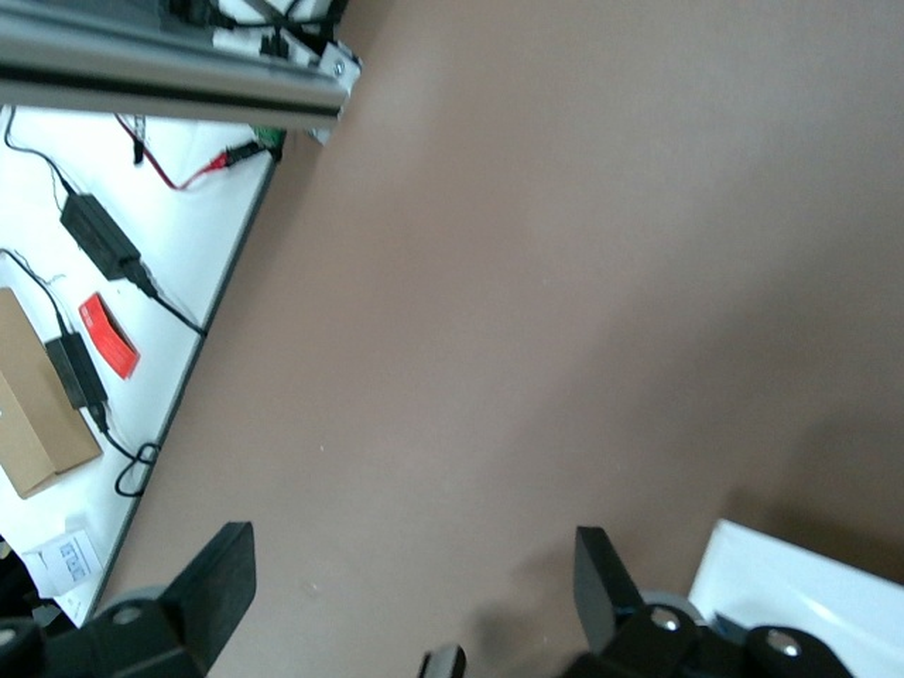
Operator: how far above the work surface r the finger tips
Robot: approx. 29.9cm
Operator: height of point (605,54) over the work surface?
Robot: approx. 0.0cm
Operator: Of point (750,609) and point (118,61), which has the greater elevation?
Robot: point (118,61)
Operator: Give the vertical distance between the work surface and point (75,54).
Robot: approx. 22.9cm
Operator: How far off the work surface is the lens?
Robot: approx. 41.8cm
